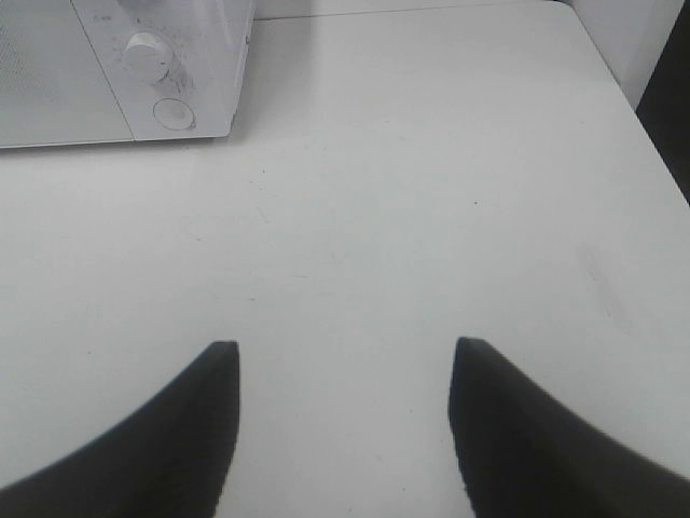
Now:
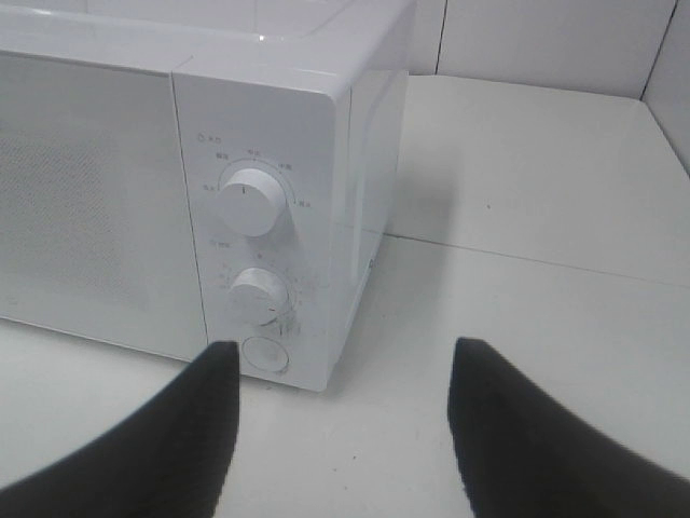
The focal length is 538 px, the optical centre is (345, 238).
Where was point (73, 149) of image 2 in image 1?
out of view
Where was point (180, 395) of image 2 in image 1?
on the gripper
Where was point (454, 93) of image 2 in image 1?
out of view
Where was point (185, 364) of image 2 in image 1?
[114, 148]
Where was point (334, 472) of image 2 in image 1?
[251, 183]
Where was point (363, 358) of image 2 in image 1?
[258, 113]
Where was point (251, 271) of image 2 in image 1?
[136, 36]
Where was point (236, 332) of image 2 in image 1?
[145, 100]
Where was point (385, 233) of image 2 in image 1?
[256, 17]
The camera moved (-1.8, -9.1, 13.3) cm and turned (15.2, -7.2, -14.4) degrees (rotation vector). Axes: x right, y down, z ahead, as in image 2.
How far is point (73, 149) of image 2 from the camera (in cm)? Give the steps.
Same point in image 1: out of view, so can't triangulate
Depth ≈ 33.8 cm
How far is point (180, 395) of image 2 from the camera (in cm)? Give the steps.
Same point in image 1: it moves with the camera, so can't triangulate
Depth ≈ 9.1 cm
